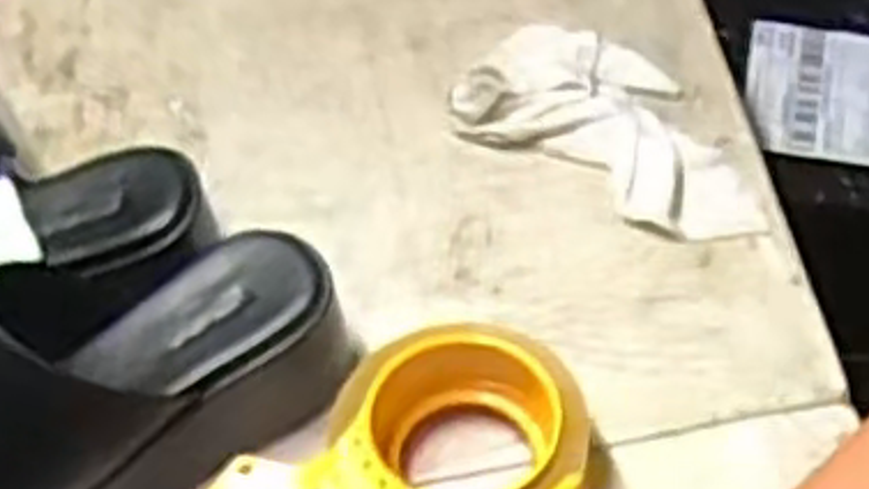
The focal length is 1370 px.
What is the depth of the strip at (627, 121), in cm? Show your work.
Edges: (464, 74), (766, 229)
Actual span ≈ 16.9 cm
Apparent span = √((766 - 464)² + (229 - 74)²) = 339 px
Distance = focal length · actual span / apparent span = 1370 · 16.9 / 339 = 68.3 cm
